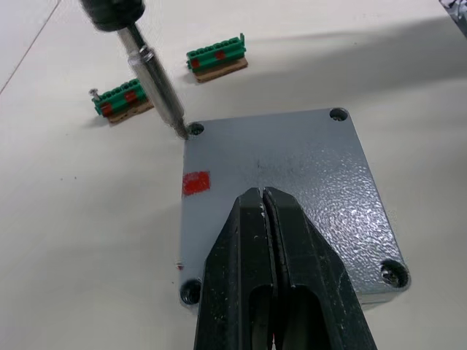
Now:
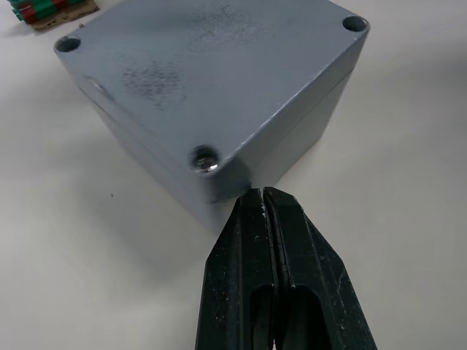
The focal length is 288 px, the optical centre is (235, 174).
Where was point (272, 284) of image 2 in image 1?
on the gripper
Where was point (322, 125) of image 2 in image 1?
hidden
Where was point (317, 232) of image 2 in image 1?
on the gripper
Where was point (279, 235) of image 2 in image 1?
on the gripper
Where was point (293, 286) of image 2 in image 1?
on the gripper
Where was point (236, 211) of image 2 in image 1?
on the gripper
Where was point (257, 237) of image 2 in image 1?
on the gripper
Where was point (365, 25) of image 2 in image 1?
moved
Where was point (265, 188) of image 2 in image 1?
on the gripper
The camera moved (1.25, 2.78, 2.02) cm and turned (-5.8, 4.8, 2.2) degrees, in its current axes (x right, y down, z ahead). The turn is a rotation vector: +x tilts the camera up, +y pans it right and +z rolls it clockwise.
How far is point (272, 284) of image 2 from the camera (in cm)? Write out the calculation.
Match in image 1: it moves with the camera, so can't triangulate
Depth by eye ≈ 5.7 cm
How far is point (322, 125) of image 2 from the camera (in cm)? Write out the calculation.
Match in image 1: hidden, so can't triangulate
Depth by eye ≈ 12.8 cm
